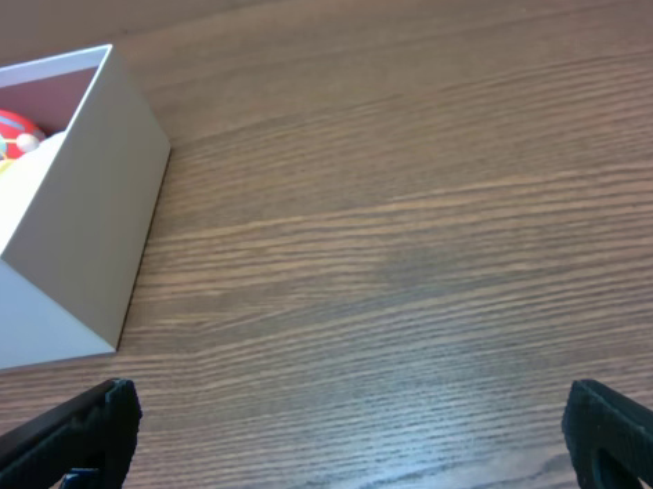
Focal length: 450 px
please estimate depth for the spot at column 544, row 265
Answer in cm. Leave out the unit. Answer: 24.1
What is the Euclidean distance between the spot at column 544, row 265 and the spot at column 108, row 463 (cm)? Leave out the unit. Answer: 22.5
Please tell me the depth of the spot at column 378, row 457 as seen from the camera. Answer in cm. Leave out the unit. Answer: 19.9
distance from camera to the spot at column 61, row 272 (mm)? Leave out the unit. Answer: 226
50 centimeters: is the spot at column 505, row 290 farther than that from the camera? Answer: nope
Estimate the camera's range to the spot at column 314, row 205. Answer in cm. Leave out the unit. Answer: 30.7
